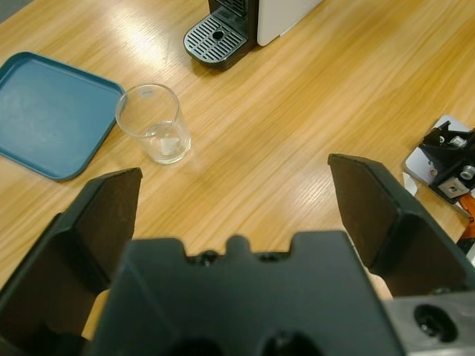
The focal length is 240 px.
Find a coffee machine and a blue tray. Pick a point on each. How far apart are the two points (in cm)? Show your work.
Coffee machine: pixel (255, 6), depth ≈ 32.6 cm
Blue tray: pixel (43, 113), depth ≈ 37.3 cm
Offset in the image plane ≈ 34.7 cm
Depth offset = 37.3 − 32.6 = 4.7 cm
Distance = √(offset in the image plane² + depth offset²) = √(34.7² + 4.7²) = 35.0 cm
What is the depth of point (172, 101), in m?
0.31
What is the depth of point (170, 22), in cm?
42.1
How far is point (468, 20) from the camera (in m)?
0.40
